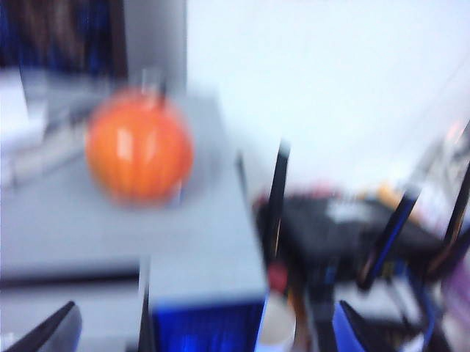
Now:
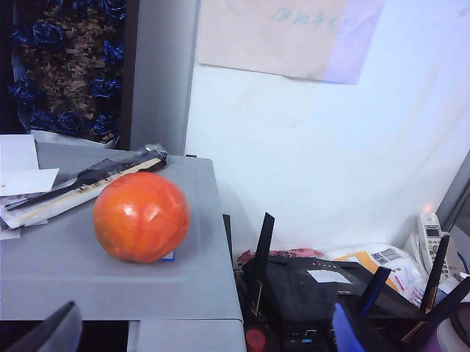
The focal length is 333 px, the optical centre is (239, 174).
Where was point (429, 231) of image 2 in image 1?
[454, 160]
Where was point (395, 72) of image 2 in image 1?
out of view
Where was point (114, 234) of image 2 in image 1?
[109, 170]
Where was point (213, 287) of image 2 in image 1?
[225, 223]
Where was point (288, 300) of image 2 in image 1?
[307, 237]
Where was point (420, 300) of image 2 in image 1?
[445, 230]
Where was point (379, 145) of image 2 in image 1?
[401, 68]
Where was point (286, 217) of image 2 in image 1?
[300, 153]
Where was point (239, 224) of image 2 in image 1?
[252, 165]
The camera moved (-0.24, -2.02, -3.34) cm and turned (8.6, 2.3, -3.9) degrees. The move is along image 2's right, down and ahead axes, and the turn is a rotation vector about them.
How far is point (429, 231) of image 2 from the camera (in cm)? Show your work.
Same point in image 1: (454, 160)
Lens distortion: small
Corrected for the turn = (454, 160) rotated by (-8.6, -2.3, 3.9) degrees = (436, 224)
Disparity in x = 436 − 429 = 7 px, too small to triangulate
Depth ≈ 75.2 cm
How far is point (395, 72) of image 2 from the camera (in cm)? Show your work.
Same point in image 1: out of view, so can't triangulate
Depth ≈ 60.8 cm
